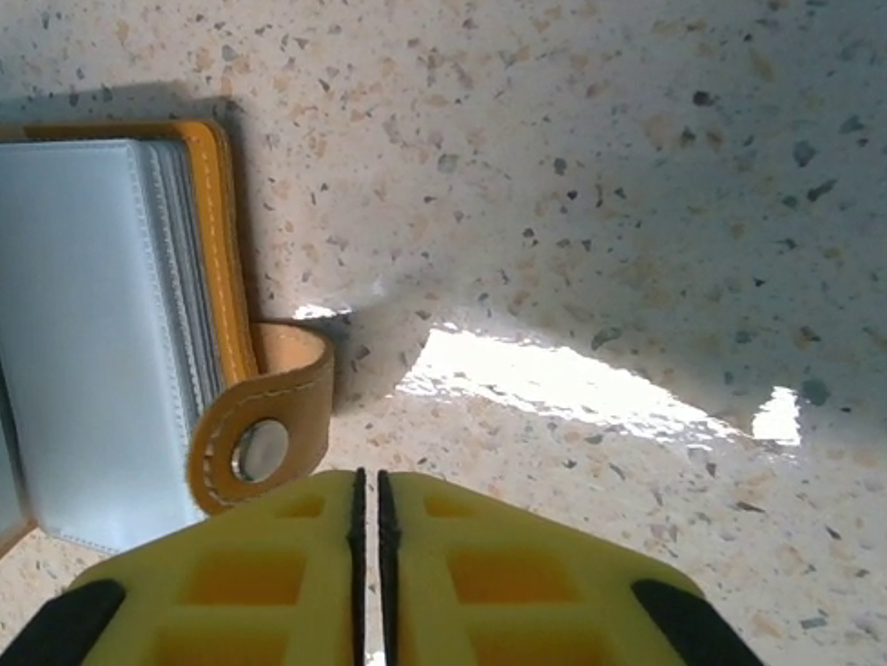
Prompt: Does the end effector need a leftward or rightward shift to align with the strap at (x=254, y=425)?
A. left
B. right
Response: A

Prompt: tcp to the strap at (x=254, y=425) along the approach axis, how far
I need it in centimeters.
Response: 1.5 centimeters

